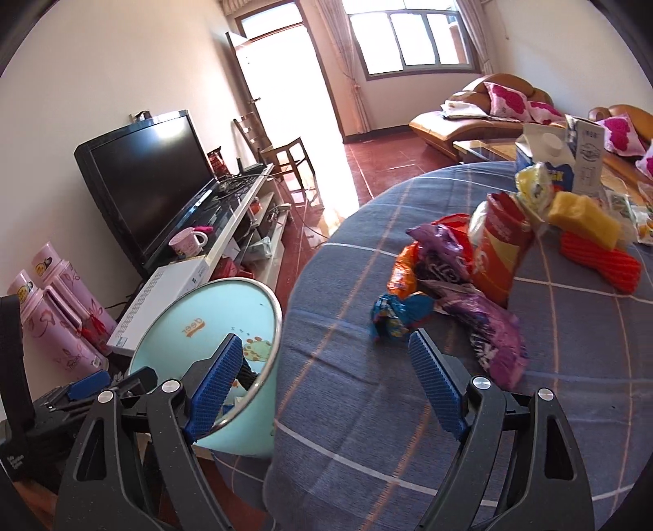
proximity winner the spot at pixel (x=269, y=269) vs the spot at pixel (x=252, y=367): the spot at pixel (x=252, y=367)
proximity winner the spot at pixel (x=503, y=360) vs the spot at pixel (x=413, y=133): the spot at pixel (x=503, y=360)
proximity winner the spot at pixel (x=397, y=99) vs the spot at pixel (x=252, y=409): the spot at pixel (x=252, y=409)
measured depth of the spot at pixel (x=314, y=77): 2672 mm
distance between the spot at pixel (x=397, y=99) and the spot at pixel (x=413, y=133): 555 mm
